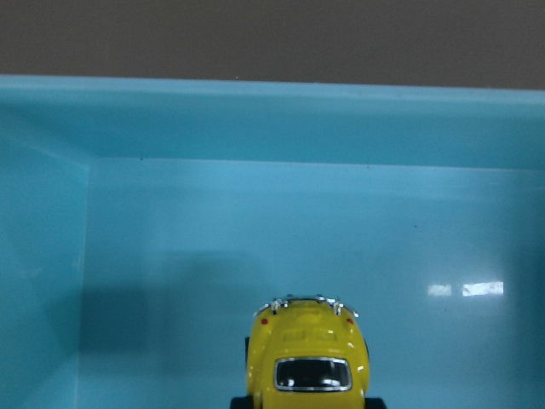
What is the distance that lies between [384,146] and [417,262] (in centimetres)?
7.5

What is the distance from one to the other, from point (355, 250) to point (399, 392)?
0.083m

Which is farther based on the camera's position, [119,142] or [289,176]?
[289,176]

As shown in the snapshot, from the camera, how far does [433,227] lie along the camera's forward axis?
228 mm

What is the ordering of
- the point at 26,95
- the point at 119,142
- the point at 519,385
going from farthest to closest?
1. the point at 519,385
2. the point at 119,142
3. the point at 26,95

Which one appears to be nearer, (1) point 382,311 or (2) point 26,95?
(2) point 26,95

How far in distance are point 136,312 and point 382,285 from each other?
0.142 m

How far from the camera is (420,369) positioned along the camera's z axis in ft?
0.730

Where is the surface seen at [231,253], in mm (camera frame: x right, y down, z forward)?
(-24, 29, 226)

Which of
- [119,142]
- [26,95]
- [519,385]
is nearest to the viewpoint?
[26,95]

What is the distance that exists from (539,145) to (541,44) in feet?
0.335

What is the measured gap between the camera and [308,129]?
17.1 centimetres

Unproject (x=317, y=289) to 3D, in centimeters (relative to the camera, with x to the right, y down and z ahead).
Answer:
(2.5, 4.9, 22.5)

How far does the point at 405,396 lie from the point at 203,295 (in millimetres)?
128

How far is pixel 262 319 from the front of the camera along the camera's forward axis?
0.150 meters

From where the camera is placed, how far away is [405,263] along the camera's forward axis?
0.742 ft

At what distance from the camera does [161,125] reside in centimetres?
17.1

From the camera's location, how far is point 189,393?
22.1 centimetres

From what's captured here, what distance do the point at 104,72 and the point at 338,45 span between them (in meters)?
0.144

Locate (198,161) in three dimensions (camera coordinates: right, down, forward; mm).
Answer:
(-43, -24, 230)

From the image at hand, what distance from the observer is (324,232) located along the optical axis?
22.7cm

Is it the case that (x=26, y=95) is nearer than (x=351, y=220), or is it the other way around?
(x=26, y=95)

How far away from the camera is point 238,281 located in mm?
225
